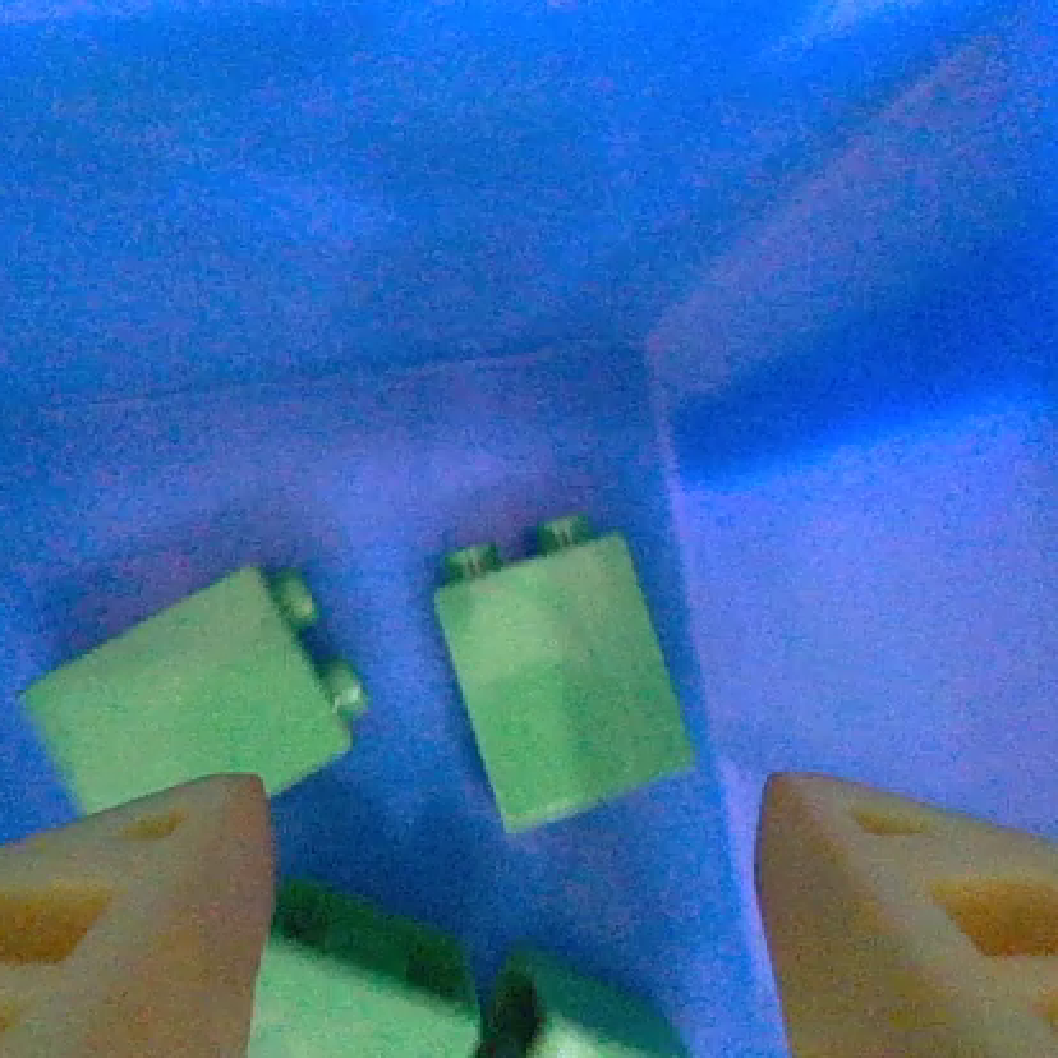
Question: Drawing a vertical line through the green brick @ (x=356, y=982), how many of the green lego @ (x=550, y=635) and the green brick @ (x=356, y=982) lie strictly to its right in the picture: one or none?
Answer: One

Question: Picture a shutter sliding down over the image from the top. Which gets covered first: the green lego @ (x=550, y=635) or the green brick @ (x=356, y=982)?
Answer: The green lego

